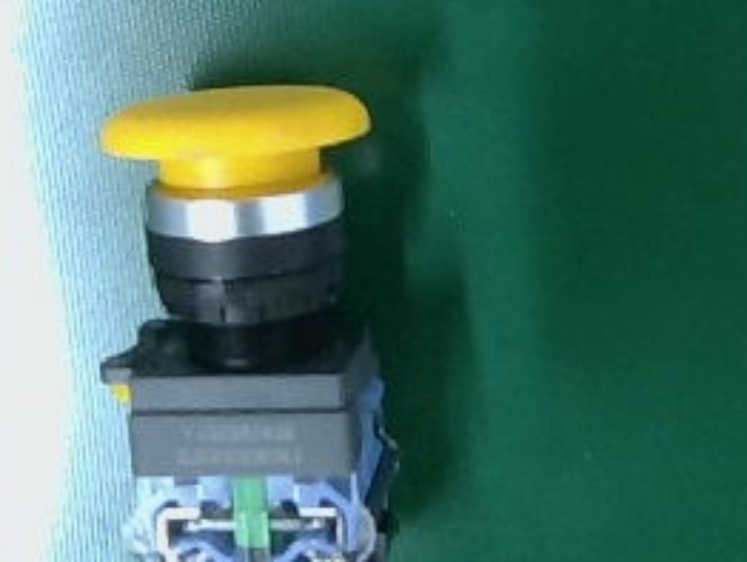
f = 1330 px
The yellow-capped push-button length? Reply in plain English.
Roughly 3.5 centimetres.

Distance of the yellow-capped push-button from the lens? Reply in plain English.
Roughly 18.8 centimetres.

